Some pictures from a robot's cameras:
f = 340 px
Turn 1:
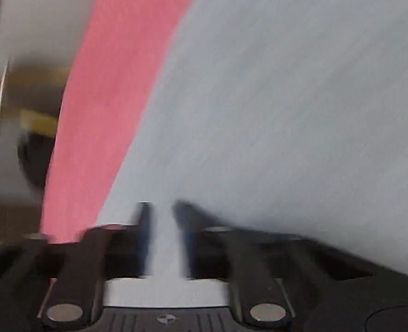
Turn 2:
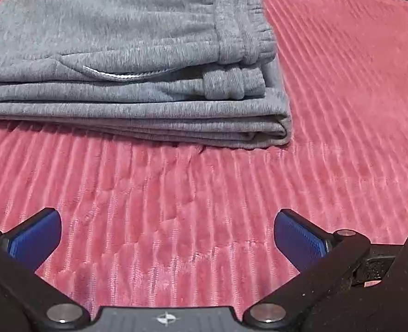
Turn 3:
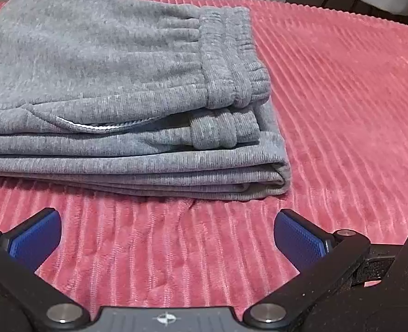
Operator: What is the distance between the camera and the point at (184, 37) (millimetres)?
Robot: 292
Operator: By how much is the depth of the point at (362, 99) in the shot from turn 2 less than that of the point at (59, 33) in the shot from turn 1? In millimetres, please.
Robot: 1303
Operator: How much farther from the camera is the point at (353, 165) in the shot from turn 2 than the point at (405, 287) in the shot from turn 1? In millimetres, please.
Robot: 208
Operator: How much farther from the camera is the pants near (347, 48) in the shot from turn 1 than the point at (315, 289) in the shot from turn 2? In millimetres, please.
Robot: 20
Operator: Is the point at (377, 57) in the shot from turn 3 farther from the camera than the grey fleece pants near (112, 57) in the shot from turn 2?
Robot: Yes.
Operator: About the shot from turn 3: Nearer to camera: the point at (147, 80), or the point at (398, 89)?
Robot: point at (147, 80)
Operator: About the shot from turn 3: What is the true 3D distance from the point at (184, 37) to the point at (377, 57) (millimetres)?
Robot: 325
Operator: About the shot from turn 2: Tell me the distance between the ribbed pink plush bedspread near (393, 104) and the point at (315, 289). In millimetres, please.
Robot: 342
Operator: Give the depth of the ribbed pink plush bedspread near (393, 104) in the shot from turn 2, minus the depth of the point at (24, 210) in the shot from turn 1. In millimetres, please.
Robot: -2204
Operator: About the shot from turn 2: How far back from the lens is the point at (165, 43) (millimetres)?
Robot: 260
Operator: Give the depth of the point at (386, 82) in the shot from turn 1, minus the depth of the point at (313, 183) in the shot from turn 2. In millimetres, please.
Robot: -179
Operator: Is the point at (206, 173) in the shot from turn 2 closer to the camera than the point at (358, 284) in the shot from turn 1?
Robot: No.
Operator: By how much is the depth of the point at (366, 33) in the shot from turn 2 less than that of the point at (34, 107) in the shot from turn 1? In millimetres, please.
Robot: 1445
